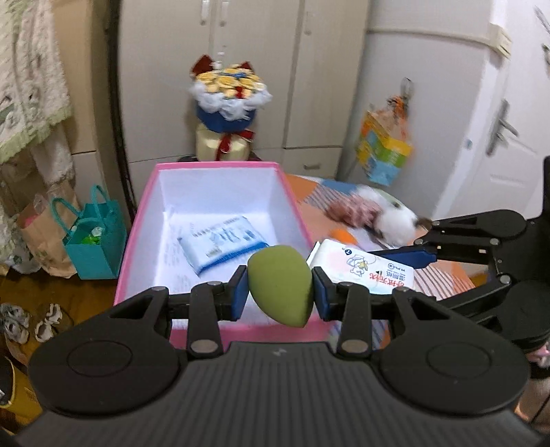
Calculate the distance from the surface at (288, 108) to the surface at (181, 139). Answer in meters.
Roughly 0.474 m
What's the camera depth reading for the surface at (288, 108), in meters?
Roughly 1.056 m
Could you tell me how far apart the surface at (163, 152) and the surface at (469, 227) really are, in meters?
Roughly 1.039 m
